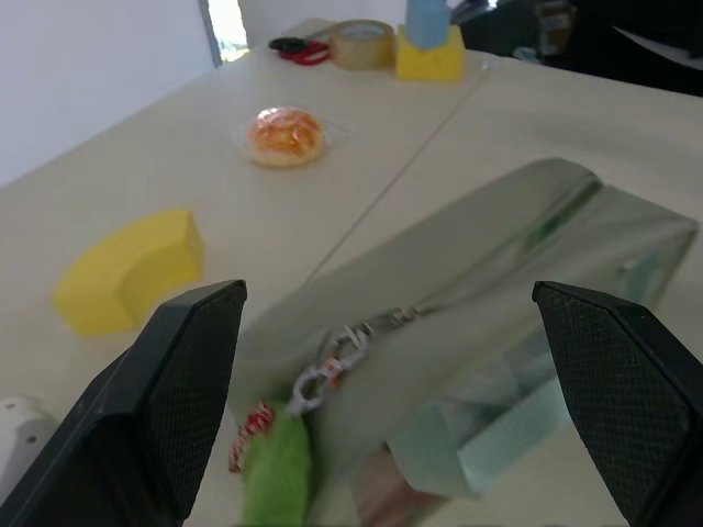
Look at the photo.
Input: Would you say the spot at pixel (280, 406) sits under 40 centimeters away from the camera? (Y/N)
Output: Y
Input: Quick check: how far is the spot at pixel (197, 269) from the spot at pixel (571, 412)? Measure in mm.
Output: about 352 millimeters
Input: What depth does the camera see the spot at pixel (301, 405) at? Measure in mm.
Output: about 155 millimeters
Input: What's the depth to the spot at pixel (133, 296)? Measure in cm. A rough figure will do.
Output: about 35 centimeters
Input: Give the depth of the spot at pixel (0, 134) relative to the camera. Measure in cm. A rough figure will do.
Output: about 66 centimeters
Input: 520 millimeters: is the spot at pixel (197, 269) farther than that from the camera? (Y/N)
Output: N
